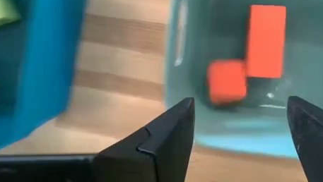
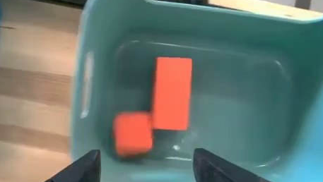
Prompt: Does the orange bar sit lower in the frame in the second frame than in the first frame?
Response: yes

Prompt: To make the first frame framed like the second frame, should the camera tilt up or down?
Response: up

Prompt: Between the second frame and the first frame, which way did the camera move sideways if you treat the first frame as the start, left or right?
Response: right

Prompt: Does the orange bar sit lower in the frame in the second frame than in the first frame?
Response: yes

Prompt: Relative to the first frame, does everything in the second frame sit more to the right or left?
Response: left

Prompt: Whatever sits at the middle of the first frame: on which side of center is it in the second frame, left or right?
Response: left

